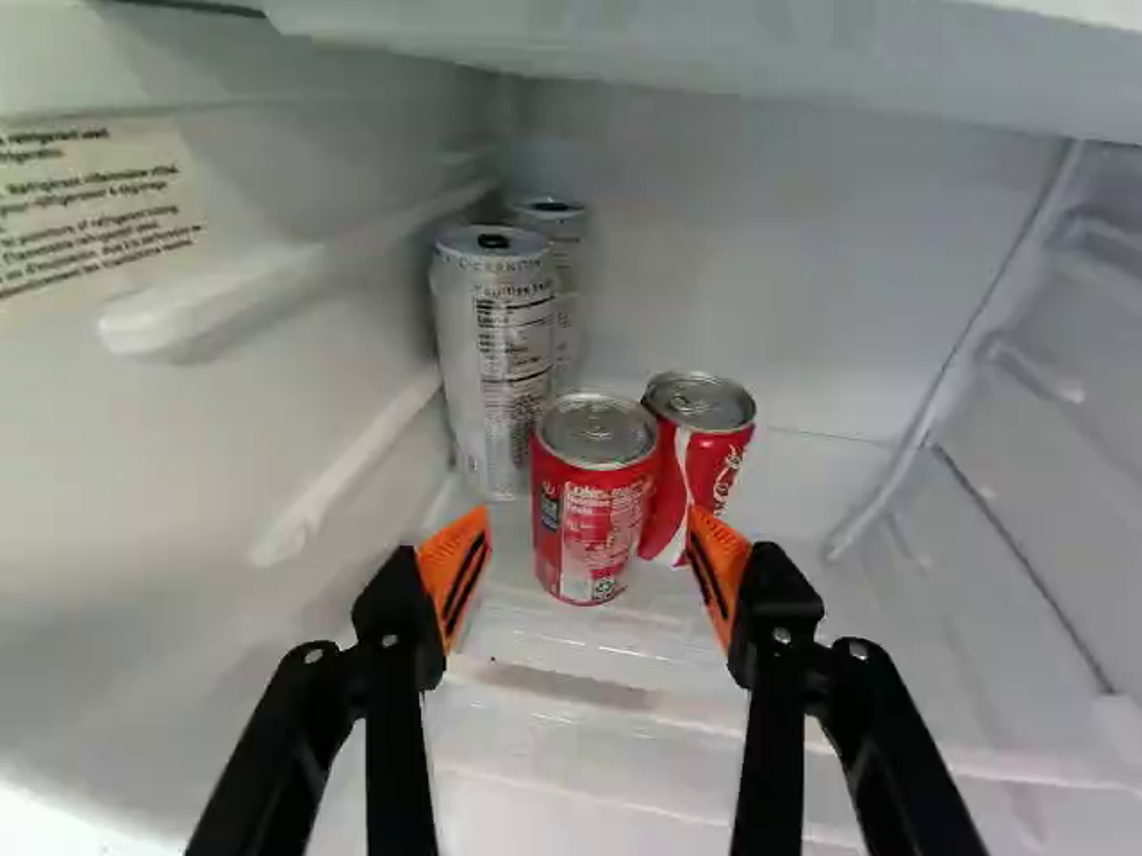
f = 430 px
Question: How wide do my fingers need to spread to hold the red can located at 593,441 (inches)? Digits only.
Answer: 2

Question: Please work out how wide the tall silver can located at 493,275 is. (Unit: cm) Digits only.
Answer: 6

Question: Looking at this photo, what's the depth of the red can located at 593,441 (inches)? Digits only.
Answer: 7

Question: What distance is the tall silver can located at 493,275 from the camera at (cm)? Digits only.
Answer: 20

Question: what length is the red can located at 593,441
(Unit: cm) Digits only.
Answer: 11

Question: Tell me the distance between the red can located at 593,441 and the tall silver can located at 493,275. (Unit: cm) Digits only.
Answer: 9

